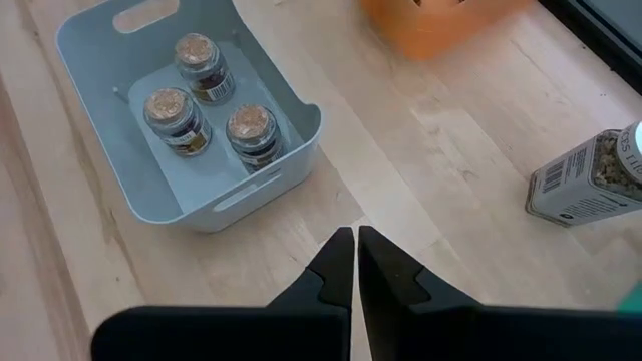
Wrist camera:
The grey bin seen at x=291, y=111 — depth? approx. 28.5 centimetres
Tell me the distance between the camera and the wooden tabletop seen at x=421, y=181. approx. 28.9 centimetres
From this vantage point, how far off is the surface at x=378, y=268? approx. 7.4 centimetres
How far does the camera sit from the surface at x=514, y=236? approx. 27.3 centimetres
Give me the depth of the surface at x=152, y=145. approx. 29.8 centimetres
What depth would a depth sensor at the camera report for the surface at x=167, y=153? approx. 29.6 centimetres
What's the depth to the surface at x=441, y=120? approx. 31.0 centimetres
